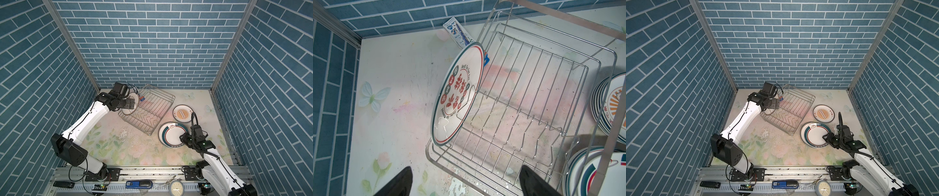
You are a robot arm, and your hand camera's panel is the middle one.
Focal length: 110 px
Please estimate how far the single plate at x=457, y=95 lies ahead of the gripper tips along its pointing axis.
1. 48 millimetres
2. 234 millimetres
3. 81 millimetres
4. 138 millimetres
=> 4. 138 millimetres
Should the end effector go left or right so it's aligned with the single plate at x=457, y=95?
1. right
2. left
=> 2. left
